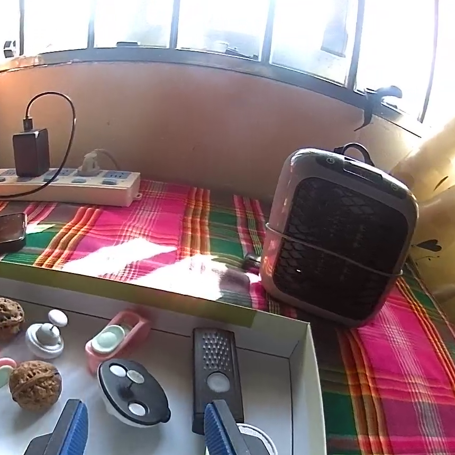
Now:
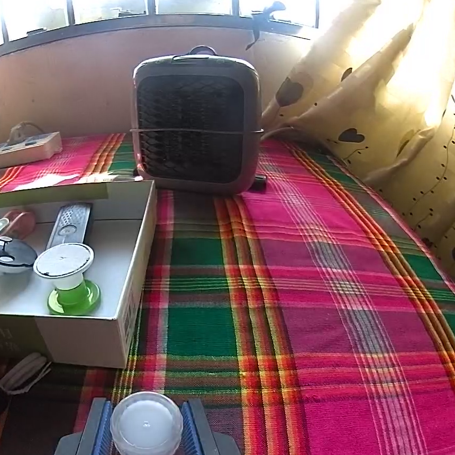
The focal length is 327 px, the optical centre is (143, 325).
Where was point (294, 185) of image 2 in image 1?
[393, 313]
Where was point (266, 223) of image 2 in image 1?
[383, 374]
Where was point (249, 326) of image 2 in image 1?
out of view
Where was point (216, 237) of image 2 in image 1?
[346, 393]
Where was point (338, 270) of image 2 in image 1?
[436, 438]
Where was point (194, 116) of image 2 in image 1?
[351, 241]
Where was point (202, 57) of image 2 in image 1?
[371, 171]
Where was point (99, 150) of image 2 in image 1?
[188, 211]
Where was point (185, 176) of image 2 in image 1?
[316, 302]
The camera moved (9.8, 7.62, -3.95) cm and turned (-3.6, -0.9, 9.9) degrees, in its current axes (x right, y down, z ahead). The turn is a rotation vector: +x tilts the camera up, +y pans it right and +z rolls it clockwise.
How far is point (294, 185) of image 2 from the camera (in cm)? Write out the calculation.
Same point in image 1: (393, 313)
Lens distortion: too large to triangulate
Estimated depth ~ 30.6 cm
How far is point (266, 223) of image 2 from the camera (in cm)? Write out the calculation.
Same point in image 1: (383, 374)
Lens distortion: too large to triangulate
Estimated depth ~ 24.5 cm
